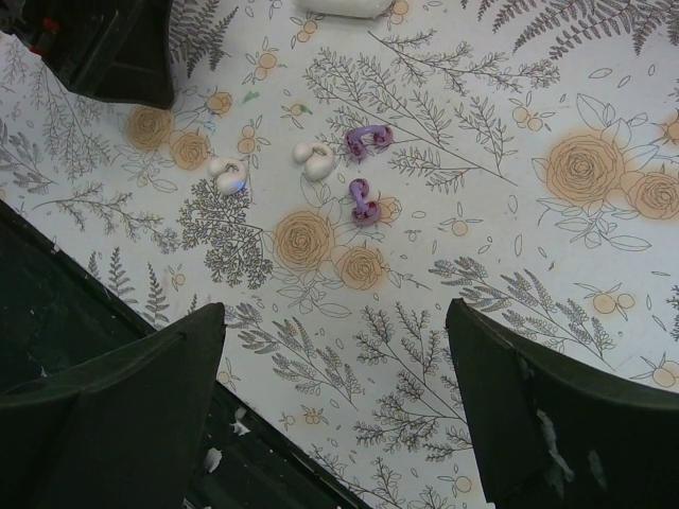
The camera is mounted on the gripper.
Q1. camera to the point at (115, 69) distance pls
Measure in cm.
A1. Somewhere near 24 centimeters.

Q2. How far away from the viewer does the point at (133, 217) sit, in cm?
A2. It's 30 centimeters away.

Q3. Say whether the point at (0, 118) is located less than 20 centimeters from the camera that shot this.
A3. No

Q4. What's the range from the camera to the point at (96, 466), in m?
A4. The depth is 0.07 meters.

